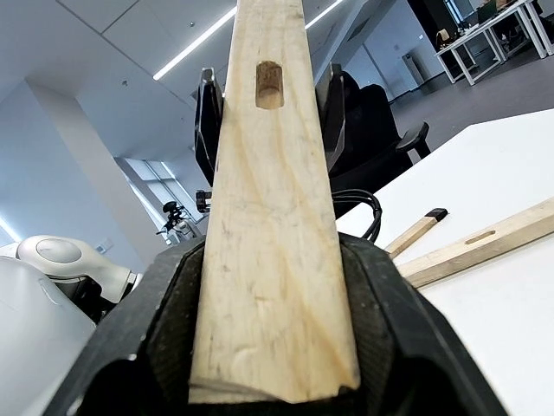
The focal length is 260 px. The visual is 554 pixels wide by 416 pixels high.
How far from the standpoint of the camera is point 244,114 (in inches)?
3.99

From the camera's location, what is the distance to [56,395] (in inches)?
1.84

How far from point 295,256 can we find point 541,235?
33.6 cm

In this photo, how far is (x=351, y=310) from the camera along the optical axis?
0.07 metres

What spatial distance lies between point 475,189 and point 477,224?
0.355 feet

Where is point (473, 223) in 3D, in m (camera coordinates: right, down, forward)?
(0.281, -0.003, 0.372)

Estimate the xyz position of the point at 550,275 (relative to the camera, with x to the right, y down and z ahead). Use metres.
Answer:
(0.255, 0.046, 0.239)

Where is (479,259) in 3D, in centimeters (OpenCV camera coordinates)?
(23.5, 3.9, 30.1)

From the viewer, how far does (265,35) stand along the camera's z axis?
12.2 centimetres

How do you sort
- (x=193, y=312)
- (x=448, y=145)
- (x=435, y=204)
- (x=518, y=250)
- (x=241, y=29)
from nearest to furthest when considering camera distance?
(x=193, y=312)
(x=241, y=29)
(x=518, y=250)
(x=435, y=204)
(x=448, y=145)

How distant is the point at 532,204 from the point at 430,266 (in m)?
0.15

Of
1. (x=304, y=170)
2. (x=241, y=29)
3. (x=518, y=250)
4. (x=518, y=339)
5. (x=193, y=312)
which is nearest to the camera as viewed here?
(x=193, y=312)

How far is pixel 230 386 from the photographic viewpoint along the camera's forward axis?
6.0 cm

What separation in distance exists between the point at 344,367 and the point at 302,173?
5.8cm

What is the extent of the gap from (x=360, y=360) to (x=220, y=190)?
6.3 centimetres

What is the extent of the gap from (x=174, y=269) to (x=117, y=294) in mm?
275

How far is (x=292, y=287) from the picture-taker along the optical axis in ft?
0.23

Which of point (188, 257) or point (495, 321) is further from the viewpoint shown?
point (495, 321)

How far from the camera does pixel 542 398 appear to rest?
6.80 inches

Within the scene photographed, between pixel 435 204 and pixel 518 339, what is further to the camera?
pixel 435 204

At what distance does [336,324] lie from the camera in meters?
0.07

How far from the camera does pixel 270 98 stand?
0.358 feet

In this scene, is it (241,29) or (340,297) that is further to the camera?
(241,29)
